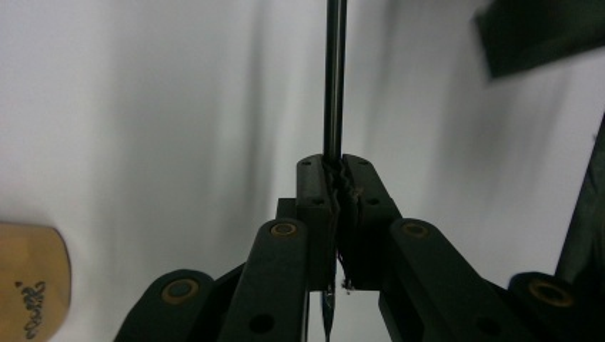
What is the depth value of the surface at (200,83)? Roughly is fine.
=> Measured from the camera, the surface at (200,83) is 0.18 meters away.
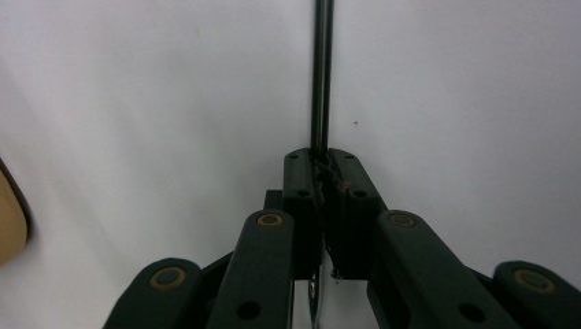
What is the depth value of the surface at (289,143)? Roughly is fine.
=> Measured from the camera, the surface at (289,143) is 0.11 meters away.
